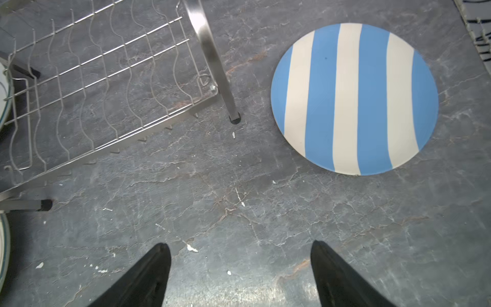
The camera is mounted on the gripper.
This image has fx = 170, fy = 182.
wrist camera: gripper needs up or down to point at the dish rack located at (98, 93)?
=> up
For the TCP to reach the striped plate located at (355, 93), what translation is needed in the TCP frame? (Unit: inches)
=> right by 6.2 / up by 2.0 / forward by 6.9
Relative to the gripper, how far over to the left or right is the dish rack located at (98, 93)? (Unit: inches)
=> left by 9.3
